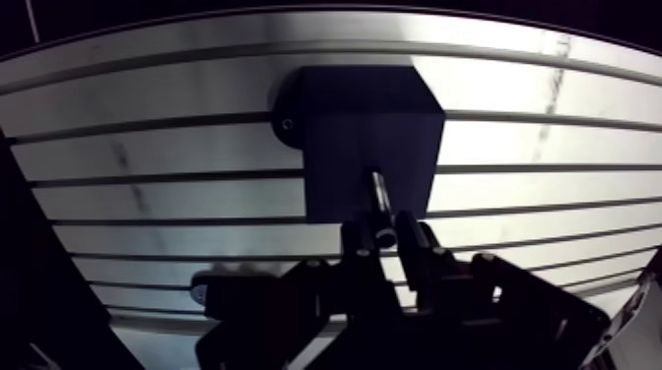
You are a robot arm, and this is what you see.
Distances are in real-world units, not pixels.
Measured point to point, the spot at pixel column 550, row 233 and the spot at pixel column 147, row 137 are 15.7 inches apart.
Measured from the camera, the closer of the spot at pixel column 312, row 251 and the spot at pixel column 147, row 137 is the spot at pixel column 147, row 137.
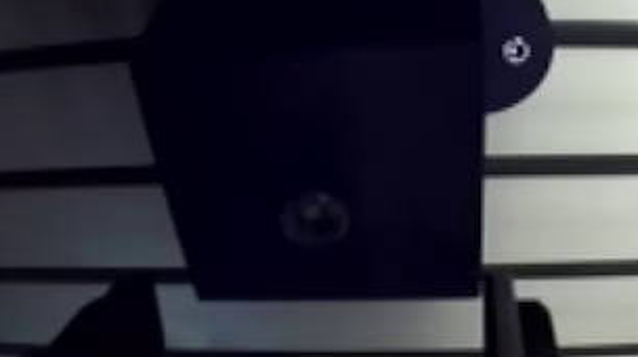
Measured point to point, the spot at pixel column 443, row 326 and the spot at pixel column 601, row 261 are 2.7 inches apart.
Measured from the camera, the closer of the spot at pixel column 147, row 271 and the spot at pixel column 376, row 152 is the spot at pixel column 376, row 152.
